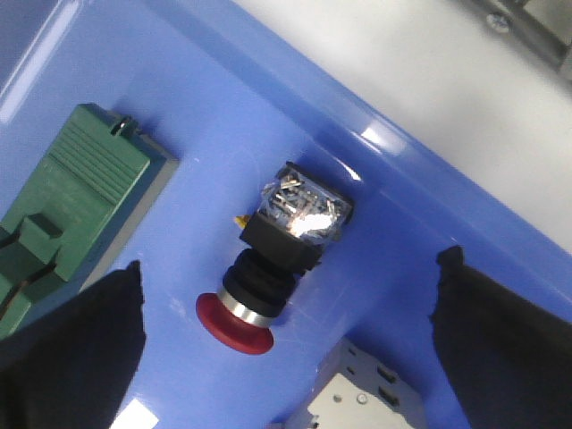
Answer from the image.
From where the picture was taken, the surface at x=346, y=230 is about 20.4 cm away.
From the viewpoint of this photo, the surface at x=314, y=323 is 20.9 cm away.
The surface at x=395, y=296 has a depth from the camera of 20.1 cm.
